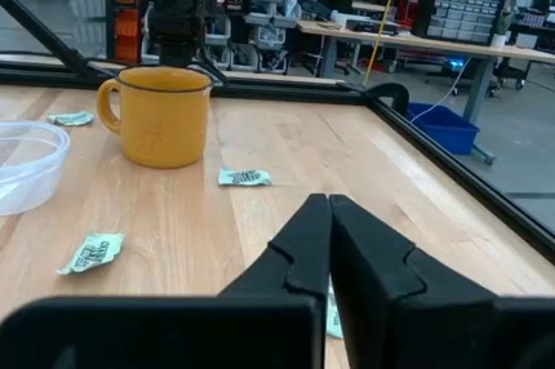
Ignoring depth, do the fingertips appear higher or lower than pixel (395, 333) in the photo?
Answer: The fingertips are higher in the photo.
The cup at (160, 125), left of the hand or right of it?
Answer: Pretty sure it's left.
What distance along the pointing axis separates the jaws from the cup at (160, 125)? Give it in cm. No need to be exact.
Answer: The cup at (160, 125) is 34cm ahead.
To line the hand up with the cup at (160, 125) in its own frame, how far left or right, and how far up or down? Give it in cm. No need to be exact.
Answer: Move 15cm left and 9cm down.
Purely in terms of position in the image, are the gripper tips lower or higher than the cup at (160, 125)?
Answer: The gripper tips are lower in the image.
